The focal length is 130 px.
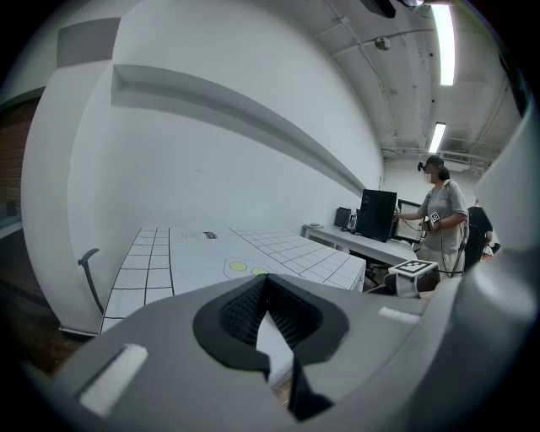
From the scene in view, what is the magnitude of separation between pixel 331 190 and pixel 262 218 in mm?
997

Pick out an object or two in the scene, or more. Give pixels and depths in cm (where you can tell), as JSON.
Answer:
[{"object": "person", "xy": [441, 219]}, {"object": "dark monitor", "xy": [377, 216], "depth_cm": 98.5}, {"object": "desk", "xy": [355, 245], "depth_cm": 83.2}]

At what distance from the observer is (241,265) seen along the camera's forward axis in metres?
0.335

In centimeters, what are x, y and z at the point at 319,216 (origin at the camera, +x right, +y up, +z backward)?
(55.7, -1.5, -134.0)

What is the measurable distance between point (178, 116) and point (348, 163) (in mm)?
1662

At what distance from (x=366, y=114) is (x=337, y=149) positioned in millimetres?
1926

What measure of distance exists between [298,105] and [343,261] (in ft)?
3.237

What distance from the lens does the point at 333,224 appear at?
63.14 inches

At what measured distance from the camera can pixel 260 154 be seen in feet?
2.550

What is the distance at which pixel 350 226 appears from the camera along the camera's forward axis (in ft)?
5.037

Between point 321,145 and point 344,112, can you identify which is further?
point 344,112

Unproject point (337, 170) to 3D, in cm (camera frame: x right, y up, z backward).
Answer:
(85.6, 56.3, -143.3)

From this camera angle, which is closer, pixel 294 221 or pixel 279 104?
pixel 279 104

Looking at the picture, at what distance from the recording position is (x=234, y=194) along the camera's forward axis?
72.7cm

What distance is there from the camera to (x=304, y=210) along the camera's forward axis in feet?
3.788

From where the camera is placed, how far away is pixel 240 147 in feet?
2.261

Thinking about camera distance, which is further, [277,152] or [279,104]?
[277,152]

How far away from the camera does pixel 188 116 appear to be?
0.483 meters
